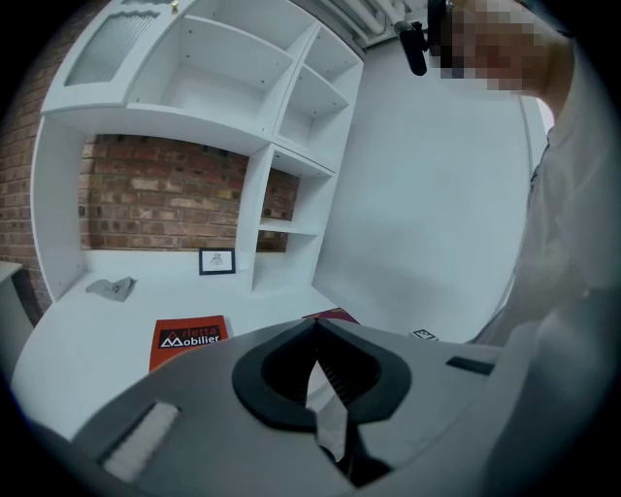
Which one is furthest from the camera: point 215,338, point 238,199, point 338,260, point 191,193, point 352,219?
point 338,260

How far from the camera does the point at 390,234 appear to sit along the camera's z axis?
706 millimetres

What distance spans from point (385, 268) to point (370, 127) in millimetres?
872

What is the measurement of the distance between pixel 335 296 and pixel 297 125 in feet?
3.37

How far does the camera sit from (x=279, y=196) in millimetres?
749

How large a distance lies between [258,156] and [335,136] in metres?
0.34

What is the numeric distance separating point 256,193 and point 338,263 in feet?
2.26

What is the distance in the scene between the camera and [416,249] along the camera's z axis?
0.61 m

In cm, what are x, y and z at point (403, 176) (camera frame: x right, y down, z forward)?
(45.3, -36.6, 64.2)

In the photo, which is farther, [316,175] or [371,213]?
[371,213]

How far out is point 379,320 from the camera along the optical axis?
734 millimetres

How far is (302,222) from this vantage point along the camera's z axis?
27.32 inches

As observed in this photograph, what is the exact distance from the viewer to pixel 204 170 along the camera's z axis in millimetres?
485

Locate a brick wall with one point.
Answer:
(146, 199)

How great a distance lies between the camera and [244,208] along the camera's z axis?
51.7cm

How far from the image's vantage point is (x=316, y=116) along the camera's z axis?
1.963 feet

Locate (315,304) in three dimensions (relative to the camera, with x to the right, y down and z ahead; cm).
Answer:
(0.6, 21.7, 54.2)

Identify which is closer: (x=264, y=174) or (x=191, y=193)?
(x=264, y=174)
